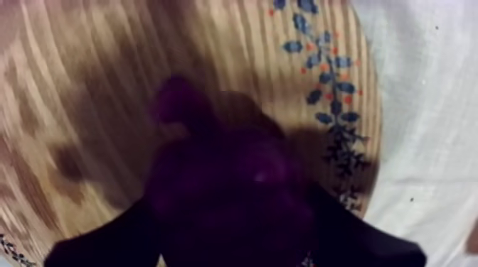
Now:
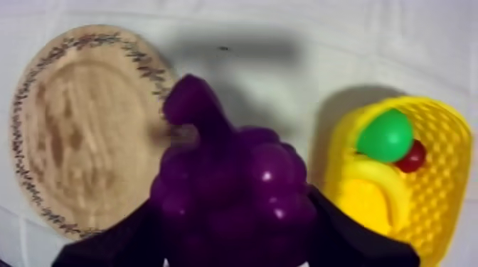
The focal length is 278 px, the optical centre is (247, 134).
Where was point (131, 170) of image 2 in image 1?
hidden
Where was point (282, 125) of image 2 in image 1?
out of view
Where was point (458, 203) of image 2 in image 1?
out of view
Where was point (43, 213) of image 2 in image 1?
out of view
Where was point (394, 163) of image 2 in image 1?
out of view
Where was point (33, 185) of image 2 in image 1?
[20, 254]
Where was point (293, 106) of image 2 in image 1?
out of view
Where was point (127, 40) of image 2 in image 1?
out of view
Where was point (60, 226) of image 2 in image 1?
out of view
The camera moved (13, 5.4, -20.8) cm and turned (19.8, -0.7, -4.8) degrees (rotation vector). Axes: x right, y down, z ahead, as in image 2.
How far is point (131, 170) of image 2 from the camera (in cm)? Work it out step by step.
Match in image 1: hidden, so can't triangulate
Depth ≈ 32.9 cm
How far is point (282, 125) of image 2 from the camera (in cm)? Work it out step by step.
Match in image 1: out of view, so can't triangulate
Depth ≈ 33.2 cm
